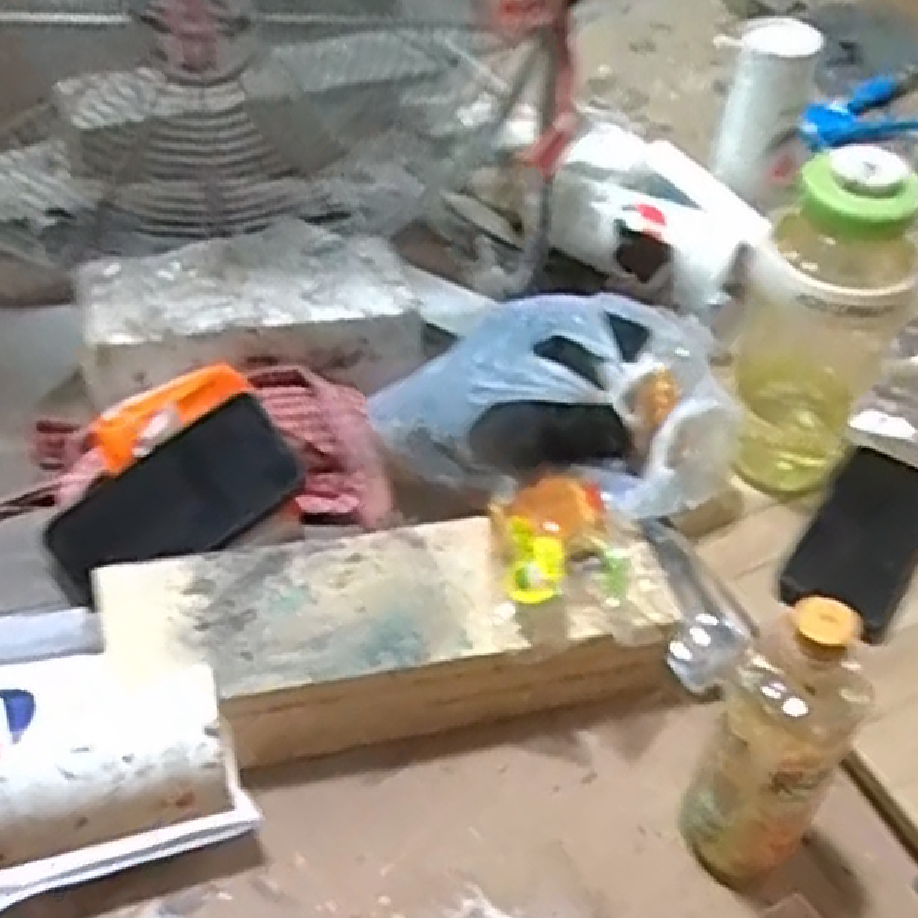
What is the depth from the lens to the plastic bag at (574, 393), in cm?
78.3
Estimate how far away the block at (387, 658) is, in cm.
70.8
